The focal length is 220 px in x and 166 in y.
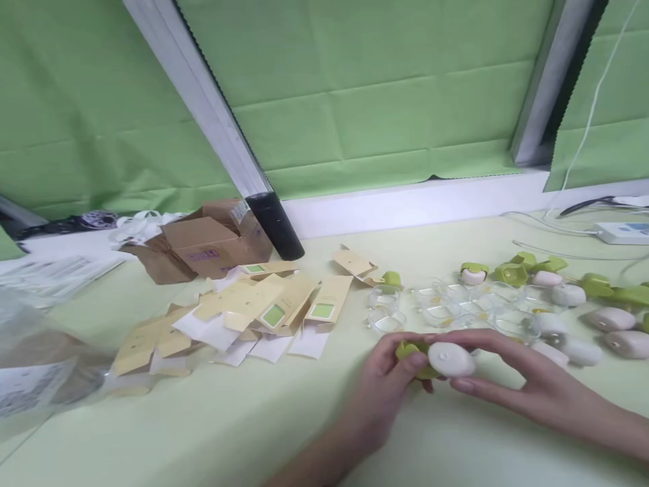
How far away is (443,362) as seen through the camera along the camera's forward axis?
0.569ft

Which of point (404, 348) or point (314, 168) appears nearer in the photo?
point (404, 348)

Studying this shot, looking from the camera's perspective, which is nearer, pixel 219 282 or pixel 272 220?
pixel 219 282

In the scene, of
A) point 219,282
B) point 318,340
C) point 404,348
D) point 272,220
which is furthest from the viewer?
point 272,220

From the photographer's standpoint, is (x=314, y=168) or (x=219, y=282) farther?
(x=314, y=168)

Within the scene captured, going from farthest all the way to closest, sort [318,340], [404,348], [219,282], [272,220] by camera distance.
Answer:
[272,220]
[219,282]
[318,340]
[404,348]

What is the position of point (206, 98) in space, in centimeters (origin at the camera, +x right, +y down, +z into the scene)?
(-25.1, -41.7, 49.9)

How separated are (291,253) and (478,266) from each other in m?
0.410

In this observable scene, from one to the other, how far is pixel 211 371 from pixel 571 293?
0.534 m

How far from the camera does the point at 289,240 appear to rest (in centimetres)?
54.1

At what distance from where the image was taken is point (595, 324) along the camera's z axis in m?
0.243

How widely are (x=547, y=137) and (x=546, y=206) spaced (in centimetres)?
23.2

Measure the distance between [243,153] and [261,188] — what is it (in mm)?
117

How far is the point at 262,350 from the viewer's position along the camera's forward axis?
1.126 ft

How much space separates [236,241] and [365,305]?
31.6 centimetres

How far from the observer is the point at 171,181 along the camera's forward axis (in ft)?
2.348

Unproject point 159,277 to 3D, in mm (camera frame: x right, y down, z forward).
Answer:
(-405, 110, 596)

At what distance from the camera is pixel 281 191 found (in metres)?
0.672

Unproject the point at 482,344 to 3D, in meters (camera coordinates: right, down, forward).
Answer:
(0.137, 0.117, 0.173)

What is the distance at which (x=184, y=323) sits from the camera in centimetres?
36.2

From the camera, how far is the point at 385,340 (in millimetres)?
238

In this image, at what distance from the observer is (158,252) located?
54.1 cm

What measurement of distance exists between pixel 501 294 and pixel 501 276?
0.040 m
